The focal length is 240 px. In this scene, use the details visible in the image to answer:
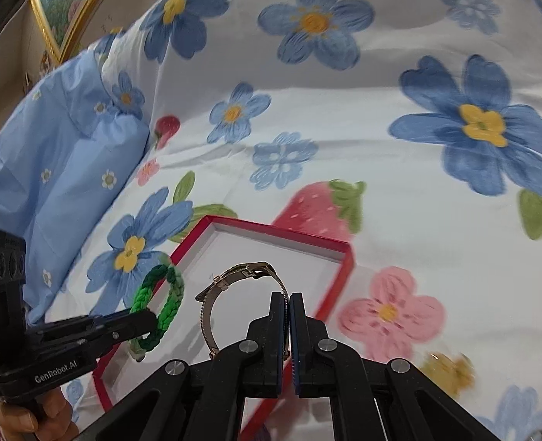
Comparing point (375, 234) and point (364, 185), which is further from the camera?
point (364, 185)

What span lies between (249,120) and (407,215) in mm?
314

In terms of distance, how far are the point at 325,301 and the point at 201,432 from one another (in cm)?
13.9

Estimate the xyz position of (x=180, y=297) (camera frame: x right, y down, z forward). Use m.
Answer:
(-0.074, 0.061, 0.176)

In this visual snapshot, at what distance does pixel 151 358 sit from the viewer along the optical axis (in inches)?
8.44

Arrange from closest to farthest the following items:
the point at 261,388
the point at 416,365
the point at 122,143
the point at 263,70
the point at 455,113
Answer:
the point at 261,388, the point at 416,365, the point at 455,113, the point at 263,70, the point at 122,143

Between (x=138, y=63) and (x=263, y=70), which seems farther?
(x=138, y=63)

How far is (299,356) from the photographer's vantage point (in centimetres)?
7.2

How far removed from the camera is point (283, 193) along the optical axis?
313mm

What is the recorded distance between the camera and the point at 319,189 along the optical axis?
0.274 m

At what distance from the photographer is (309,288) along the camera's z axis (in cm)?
20.6

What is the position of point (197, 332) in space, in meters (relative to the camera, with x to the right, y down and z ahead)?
(-0.079, 0.116, 0.221)

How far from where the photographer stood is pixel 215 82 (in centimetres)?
42.0

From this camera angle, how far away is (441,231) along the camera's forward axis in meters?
0.174

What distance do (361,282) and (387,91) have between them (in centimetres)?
29.7

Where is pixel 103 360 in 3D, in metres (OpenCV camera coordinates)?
(-0.225, 0.176, 0.213)

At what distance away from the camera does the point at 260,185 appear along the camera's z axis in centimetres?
34.9

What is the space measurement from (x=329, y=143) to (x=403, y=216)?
15.5 centimetres

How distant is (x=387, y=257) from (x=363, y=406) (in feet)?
0.534

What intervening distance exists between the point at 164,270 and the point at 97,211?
500 mm

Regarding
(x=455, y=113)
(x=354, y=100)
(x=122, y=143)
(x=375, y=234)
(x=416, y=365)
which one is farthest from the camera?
(x=122, y=143)

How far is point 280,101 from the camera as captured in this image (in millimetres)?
378

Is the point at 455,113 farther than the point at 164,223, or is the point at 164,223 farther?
the point at 164,223
